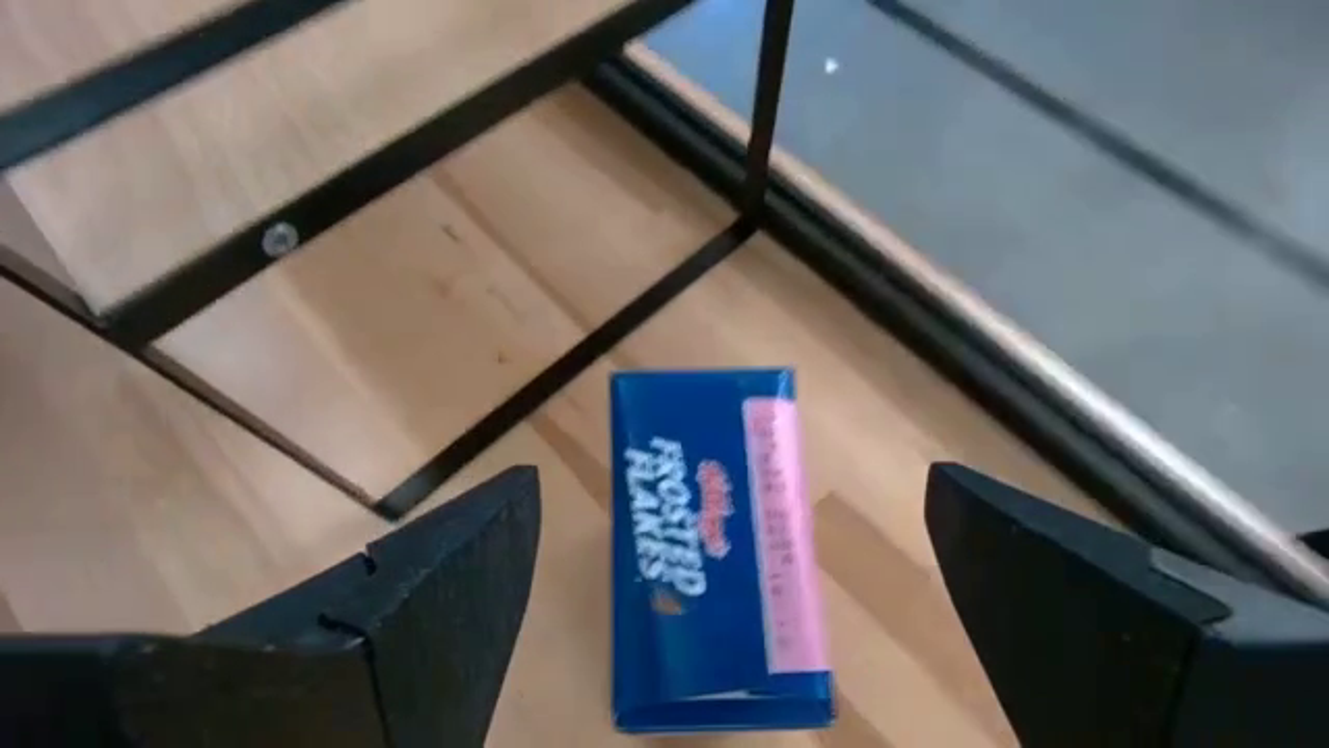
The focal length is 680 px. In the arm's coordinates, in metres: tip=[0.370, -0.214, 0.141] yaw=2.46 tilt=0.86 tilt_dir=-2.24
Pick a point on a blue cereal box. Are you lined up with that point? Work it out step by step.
Blue cereal box: pixel (721, 668)
Spot straight below the gripper: (733, 530)
Offset right in the picture ≈ -0.003 m
Offset up in the picture ≈ -0.025 m
Picture right, in the arm's axes = (cos(yaw), sin(yaw)) = (cos(2.46), sin(2.46)) = (-0.777, 0.630)
Picture up, in the arm's axes = (-sin(yaw), cos(yaw)) = (-0.630, -0.777)
Move = offset right × picture right + offset up × picture up = -0.003 × (-0.777, 0.630) + (-0.025) × (-0.630, -0.777) = (0.018, 0.018) m
New position = tip + move = (0.370, -0.214) + (0.018, 0.018) = (0.388, -0.196) m
Distance to move = √(0.018² + 0.018²) = 0.025 m
Lined up (within 0.02 m)? 0.025 ≥ 0.02, so no
